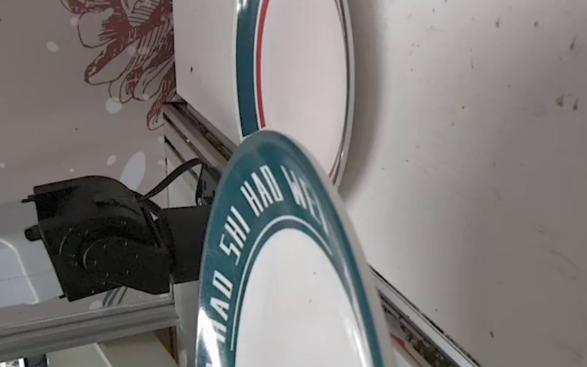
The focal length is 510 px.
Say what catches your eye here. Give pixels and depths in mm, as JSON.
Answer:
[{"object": "teal-and-red-rimmed plate", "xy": [300, 46], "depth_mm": 341}]

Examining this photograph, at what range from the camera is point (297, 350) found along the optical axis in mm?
157

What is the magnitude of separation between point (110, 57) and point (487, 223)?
622 mm

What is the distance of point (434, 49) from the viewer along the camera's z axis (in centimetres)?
22.7

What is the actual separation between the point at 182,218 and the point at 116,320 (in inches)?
16.09

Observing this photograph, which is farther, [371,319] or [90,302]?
[90,302]

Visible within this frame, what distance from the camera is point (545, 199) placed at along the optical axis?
6.81 inches

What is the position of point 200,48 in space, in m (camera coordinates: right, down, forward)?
(-0.086, -0.124, 0.575)

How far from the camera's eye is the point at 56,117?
2.372 ft

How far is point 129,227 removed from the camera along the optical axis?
1.360 ft

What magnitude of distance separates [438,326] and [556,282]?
0.079 metres

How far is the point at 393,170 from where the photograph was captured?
0.263m

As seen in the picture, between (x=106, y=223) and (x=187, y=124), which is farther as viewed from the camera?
(x=187, y=124)

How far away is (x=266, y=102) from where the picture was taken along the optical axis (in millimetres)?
398

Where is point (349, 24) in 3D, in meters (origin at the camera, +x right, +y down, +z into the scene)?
(0.030, -0.073, 0.264)

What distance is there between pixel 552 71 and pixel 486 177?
0.049m

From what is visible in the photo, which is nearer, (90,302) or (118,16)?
(118,16)

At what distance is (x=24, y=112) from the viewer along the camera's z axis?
0.710 metres
